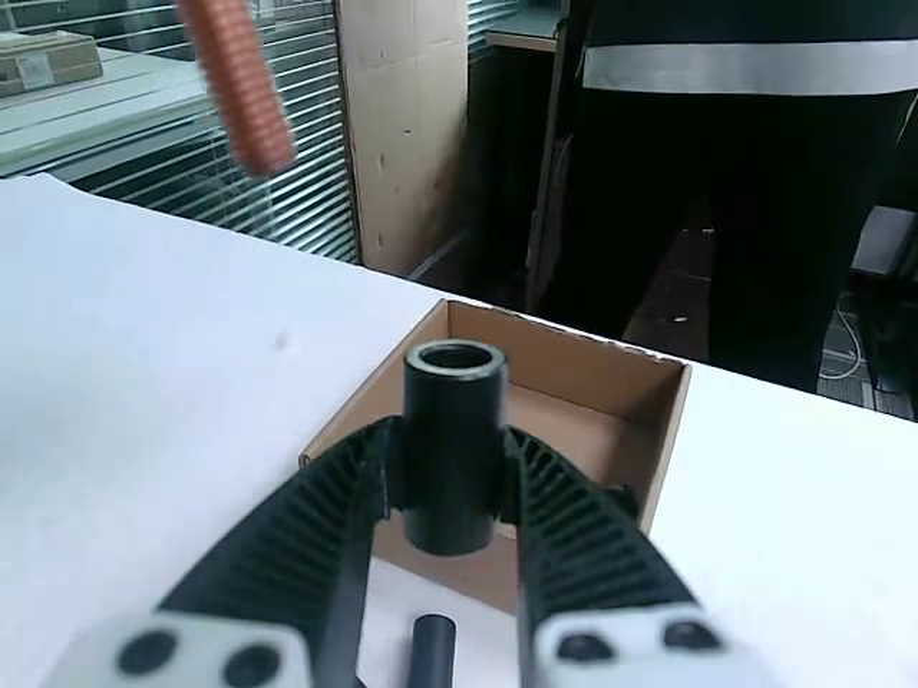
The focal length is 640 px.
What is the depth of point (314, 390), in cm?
40.1
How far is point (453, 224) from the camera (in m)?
1.493
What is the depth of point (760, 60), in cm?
65.9
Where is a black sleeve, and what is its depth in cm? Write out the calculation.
Location: (455, 416)
Edges: (446, 556), (458, 340)
Apparent size = sqrt((458 - 446)^2 + (556 - 340)^2) = 216 px
Actual size: about 4.8 cm
Distance = focal length * actual size / apparent size = 640 * 4.8 / 216 = 14.2 cm
